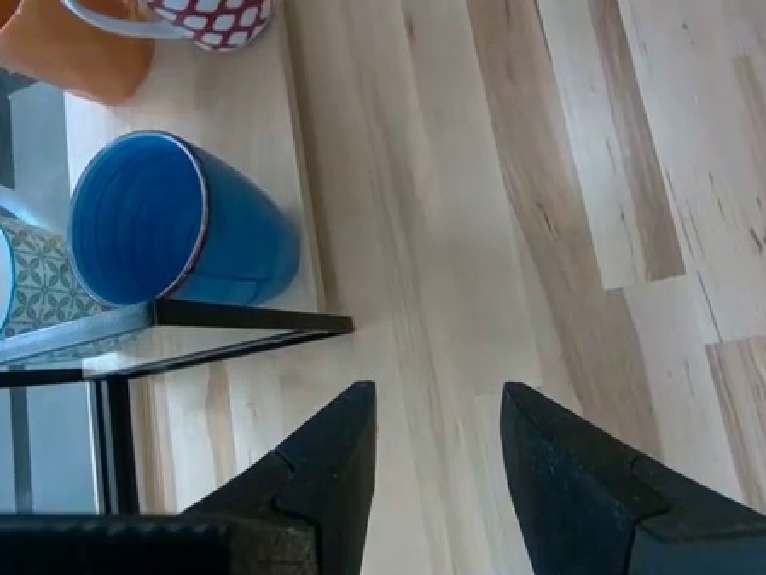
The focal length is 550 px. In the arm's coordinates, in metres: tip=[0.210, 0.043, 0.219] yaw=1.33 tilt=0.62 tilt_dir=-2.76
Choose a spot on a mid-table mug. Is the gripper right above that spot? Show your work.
Mid-table mug: pixel (215, 36)
Spot straight below the gripper: (570, 396)
Offset right in the picture ≈ -0.202 m
Offset up in the picture ≈ 0.234 m
Picture right, in the arm's axes = (cos(yaw), sin(yaw)) = (cos(1.33), sin(1.33)) = (0.238, 0.971)
Picture up, in the arm's axes = (-sin(yaw), cos(yaw)) = (-0.971, 0.238)
Move = offset right * picture right + offset up * picture up = -0.202 * (0.238, 0.971) + 0.234 * (-0.971, 0.238) = (-0.275, -0.140) m
Target = tip + move = (0.210, 0.043) + (-0.275, -0.140) = (-0.065, -0.097) m
Length of the move = sqrt((-0.275)^2 + (-0.140)^2) = 0.309 m
Lined up (within 0.02 m)? 0.309 >= 0.02, so no
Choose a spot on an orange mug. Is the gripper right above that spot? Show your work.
Orange mug: pixel (26, 33)
Spot straight below the gripper: (570, 396)
Offset right in the picture ≈ -0.282 m
Offset up in the picture ≈ 0.214 m
Picture right, in the arm's axes = (cos(yaw), sin(yaw)) = (cos(1.33), sin(1.33)) = (0.238, 0.971)
Picture up, in the arm's axes = (-sin(yaw), cos(yaw)) = (-0.971, 0.238)
Move = offset right * picture right + offset up * picture up = -0.282 * (0.238, 0.971) + 0.214 * (-0.971, 0.238) = (-0.275, -0.223) m
Target = tip + move = (0.210, 0.043) + (-0.275, -0.223) = (-0.065, -0.180) m
Length of the move = sqrt((-0.275)^2 + (-0.223)^2) = 0.354 m
Lined up (within 0.02 m)? 0.354 >= 0.02, so no
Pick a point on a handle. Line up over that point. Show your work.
Handle: pixel (128, 28)
Spot straight below the gripper: (570, 396)
Offset right in the picture ≈ -0.224 m
Offset up in the picture ≈ 0.215 m
Picture right, in the arm's axes = (cos(yaw), sin(yaw)) = (cos(1.33), sin(1.33)) = (0.238, 0.971)
Picture up, in the arm's axes = (-sin(yaw), cos(yaw)) = (-0.971, 0.238)
Move = offset right * picture right + offset up * picture up = -0.224 * (0.238, 0.971) + 0.215 * (-0.971, 0.238) = (-0.262, -0.166) m
Target = tip + move = (0.210, 0.043) + (-0.262, -0.166) = (-0.052, -0.123) m
Length of the move = sqrt((-0.262)^2 + (-0.166)^2) = 0.310 m
Lined up to begin with (within 0.02 m)? 0.310 >= 0.02, so no
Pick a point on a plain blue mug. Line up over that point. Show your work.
Plain blue mug: pixel (181, 232)
Spot straight below the gripper: (570, 396)
Offset right in the picture ≈ -0.199 m
Offset up in the picture ≈ 0.095 m
Picture right, in the arm's axes = (cos(yaw), sin(yaw)) = (cos(1.33), sin(1.33)) = (0.238, 0.971)
Picture up, in the arm's axes = (-sin(yaw), cos(yaw)) = (-0.971, 0.238)
Move = offset right * picture right + offset up * picture up = -0.199 * (0.238, 0.971) + 0.095 * (-0.971, 0.238) = (-0.140, -0.171) m
Target = tip + move = (0.210, 0.043) + (-0.140, -0.171) = (0.070, -0.128) m
Length of the move = sqrt((-0.140)^2 + (-0.171)^2) = 0.221 m
Lined up to begin with (within 0.02 m)? 0.221 >= 0.02, so no
